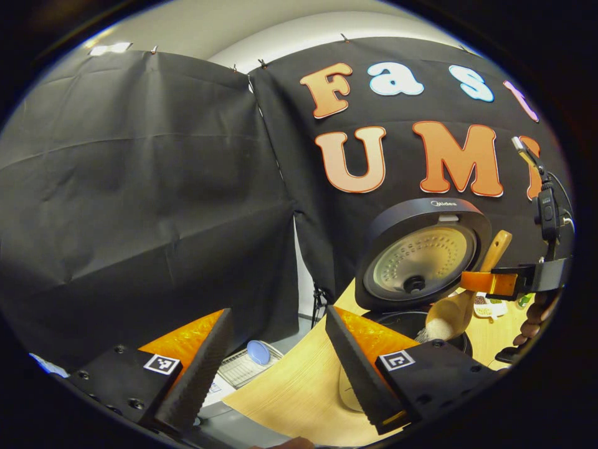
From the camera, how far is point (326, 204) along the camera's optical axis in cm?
102.0

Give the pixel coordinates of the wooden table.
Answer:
(298,386)

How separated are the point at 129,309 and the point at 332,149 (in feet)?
3.429

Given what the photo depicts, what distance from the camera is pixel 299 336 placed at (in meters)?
1.241

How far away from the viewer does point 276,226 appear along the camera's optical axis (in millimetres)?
971

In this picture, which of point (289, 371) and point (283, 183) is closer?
point (289, 371)

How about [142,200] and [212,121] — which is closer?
[142,200]

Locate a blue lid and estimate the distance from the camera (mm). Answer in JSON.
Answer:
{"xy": [255, 355], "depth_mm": 917}

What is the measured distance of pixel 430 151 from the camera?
0.575 m

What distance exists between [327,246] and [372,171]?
0.542 meters

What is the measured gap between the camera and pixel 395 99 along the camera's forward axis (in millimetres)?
580

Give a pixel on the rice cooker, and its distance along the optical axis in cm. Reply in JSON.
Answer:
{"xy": [422, 255], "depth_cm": 26.6}

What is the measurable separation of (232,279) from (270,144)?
82.1 cm

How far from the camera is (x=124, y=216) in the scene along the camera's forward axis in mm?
395

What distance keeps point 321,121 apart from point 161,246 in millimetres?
890

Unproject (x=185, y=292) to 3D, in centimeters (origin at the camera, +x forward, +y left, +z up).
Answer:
(54.1, 36.7, -25.6)

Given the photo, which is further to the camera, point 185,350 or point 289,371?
point 289,371

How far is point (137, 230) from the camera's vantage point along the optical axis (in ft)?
1.396

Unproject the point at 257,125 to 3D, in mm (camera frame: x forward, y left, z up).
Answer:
(957, 212, 621)

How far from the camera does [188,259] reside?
22.14 inches

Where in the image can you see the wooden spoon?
(453,308)
